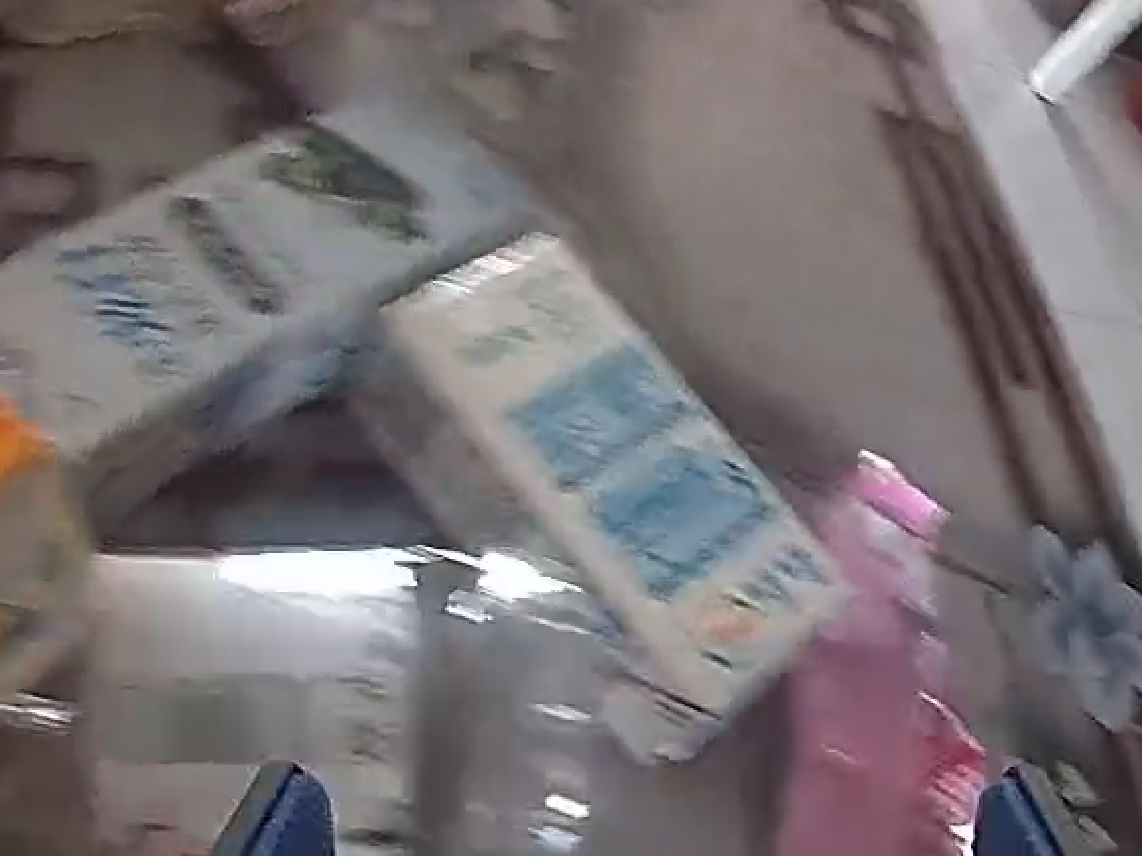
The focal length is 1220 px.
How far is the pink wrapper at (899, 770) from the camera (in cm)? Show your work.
Physical size ≈ 4.5 cm
Endpoints: (787, 776), (986, 767)
Size in the image = √((986 − 787)² + (776 − 767)²) = 199 px
Distance = focal length × physical size ÷ size in the image = 1220 × 4.5 ÷ 199 = 27.6 cm
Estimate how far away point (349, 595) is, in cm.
19.2
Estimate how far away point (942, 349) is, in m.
0.385
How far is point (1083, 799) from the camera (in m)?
0.316
